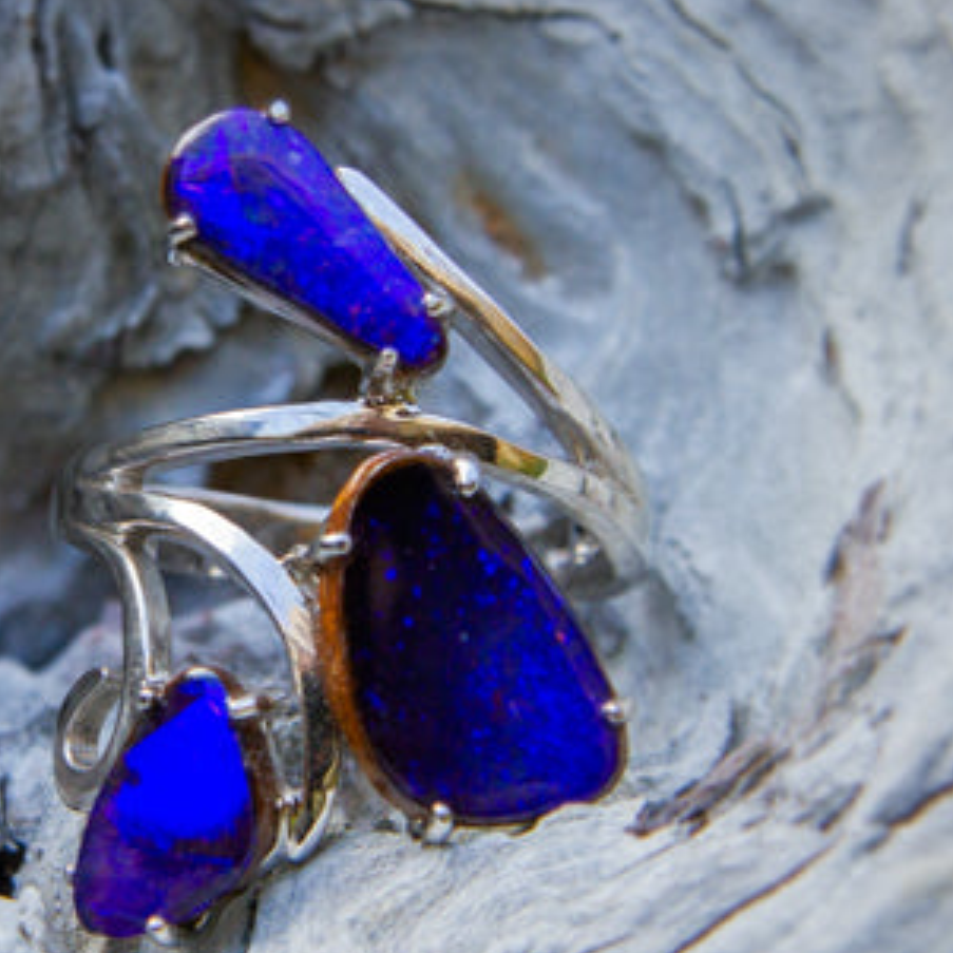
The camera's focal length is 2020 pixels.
**What's the actual width across the blue gemstone seen at (460, 656)?**
about 0.4 inches

**From end to end, how long is the blue gemstone seen at (460, 656)?**
about 0.5 inches

**What's the camera depth reading for the blue gemstone seen at (460, 656)?**
about 2.8 inches

